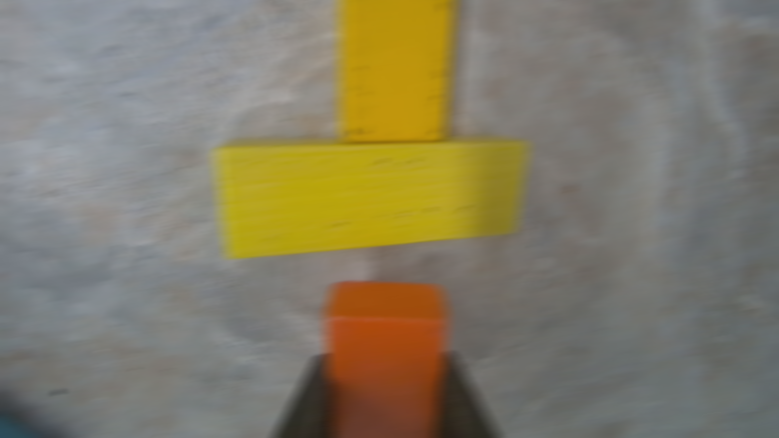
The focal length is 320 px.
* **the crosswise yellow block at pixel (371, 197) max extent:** 9.1 centimeters
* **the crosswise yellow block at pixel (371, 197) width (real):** 2.9 centimeters
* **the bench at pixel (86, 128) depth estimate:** 8.6 centimeters
